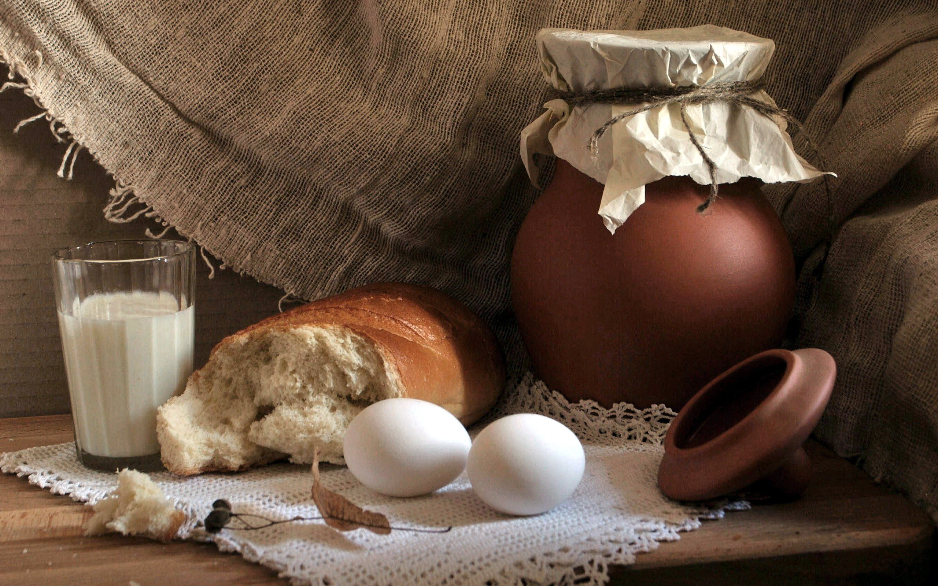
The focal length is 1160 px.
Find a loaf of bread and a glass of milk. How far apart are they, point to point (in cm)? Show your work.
Loaf of bread: at (328, 376), depth ≈ 59.5 cm
Glass of milk: at (124, 343), depth ≈ 57.6 cm
Gap in the image plane ≈ 10.1 cm
Depth gap = 59.5 - 57.6 = 1.9 cm
Straight-line distance = sqrt(gap in the image plane^2 + depth gap^2) = sqrt(10.1^2 + 1.9^2) = 10.3 cm
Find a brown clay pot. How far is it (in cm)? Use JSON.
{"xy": [649, 289], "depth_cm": 58.1}
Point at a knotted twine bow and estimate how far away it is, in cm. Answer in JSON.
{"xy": [691, 99], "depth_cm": 57.5}
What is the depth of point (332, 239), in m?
0.709
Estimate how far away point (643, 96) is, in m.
0.577
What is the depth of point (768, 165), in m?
0.580
